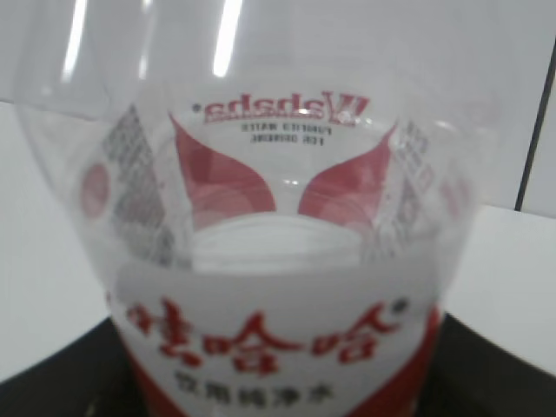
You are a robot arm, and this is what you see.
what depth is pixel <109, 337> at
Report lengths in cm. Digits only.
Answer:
7.9
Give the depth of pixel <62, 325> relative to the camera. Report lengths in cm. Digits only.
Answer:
24.1
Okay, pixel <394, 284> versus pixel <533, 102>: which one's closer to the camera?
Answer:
pixel <394, 284>
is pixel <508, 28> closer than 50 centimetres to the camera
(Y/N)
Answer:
Y
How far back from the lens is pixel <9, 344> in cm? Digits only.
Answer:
23.3
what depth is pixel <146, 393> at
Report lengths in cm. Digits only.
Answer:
7.5
